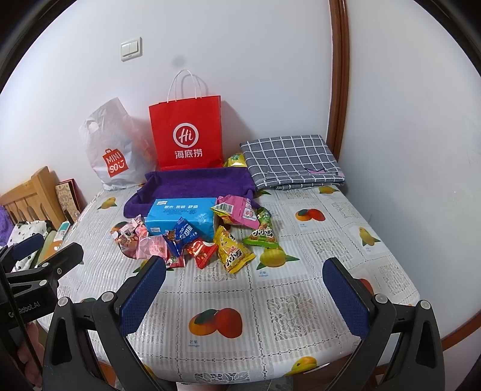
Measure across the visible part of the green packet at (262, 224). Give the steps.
Real span ≈ 7.6 cm
Endpoints: (260, 245), (265, 208)
Span in pixels = √((265 − 260)² + (245 − 208)²) = 37 px
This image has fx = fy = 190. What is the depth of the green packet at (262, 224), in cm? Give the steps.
Distance = focal length × real span / span in pixels = 190 × 7.6 / 37 = 39.0 cm
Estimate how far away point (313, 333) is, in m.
0.22
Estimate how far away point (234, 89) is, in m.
0.57
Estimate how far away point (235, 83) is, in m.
0.56
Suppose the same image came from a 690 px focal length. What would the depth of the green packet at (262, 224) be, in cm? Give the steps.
Distance = focal length × real span / span in pixels = 690 × 7.6 / 37 = 141.7 cm
